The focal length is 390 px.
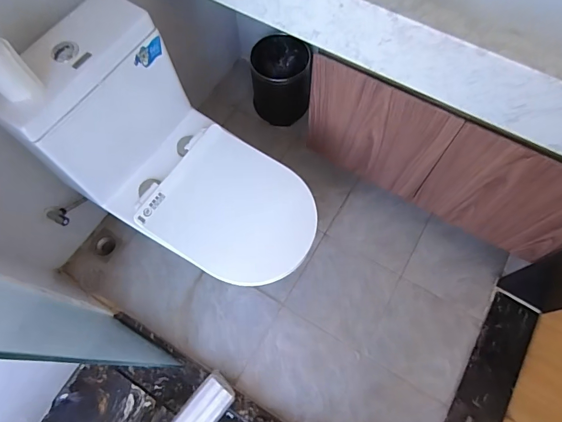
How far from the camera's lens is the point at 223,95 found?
158.3 cm

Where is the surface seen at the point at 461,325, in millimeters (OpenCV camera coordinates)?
(562, 355, 1200)

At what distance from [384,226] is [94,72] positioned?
3.191ft

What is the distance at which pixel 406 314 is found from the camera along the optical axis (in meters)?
1.228

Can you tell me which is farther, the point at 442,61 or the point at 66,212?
the point at 66,212

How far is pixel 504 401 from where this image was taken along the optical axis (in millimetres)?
1101

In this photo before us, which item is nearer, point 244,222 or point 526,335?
point 244,222

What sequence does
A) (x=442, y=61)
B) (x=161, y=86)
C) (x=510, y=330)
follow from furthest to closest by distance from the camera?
1. (x=510, y=330)
2. (x=161, y=86)
3. (x=442, y=61)

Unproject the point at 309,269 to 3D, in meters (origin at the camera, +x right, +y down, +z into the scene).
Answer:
(0.096, 0.194, 1.273)

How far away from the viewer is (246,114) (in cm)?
150.7

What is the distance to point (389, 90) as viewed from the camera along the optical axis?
34.22 inches

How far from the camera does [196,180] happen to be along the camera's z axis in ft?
3.330

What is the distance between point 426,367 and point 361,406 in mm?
230

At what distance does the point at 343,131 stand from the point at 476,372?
0.809 m

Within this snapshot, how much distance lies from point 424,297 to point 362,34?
33.09 inches

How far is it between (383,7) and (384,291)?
0.847 m

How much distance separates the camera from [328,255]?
1286 mm

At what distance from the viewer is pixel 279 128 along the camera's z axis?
4.869 ft

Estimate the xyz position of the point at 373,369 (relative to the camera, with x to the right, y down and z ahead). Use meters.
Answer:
(0.281, 0.479, 1.164)

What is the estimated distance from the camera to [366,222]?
133.0 cm

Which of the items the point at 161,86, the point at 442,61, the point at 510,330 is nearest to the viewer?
the point at 442,61

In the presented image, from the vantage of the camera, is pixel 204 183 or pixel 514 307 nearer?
pixel 204 183

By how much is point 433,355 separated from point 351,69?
2.845 ft
